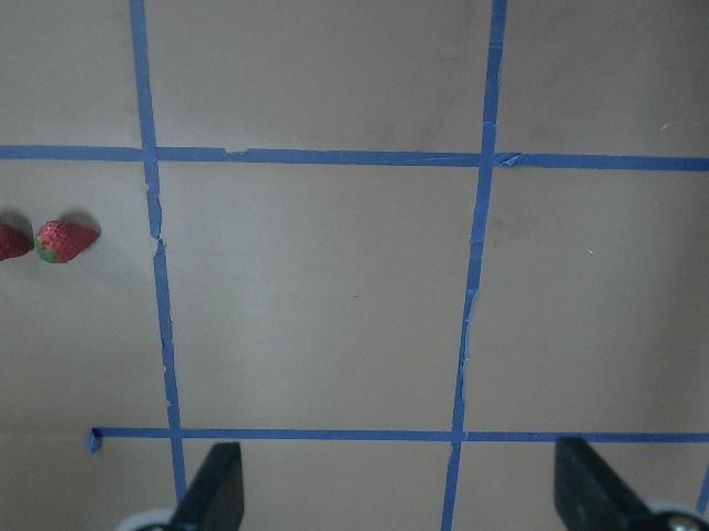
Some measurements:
**Move the jaws to point at the strawberry seen at (62,240): how far each way, in millimetres?**
221 mm to the left and 55 mm up.

**how far is the strawberry seen at (62,240) in front of gripper along the direction its pointing
(Unit: millimetres)**
The strawberry seen at (62,240) is 206 mm ahead.

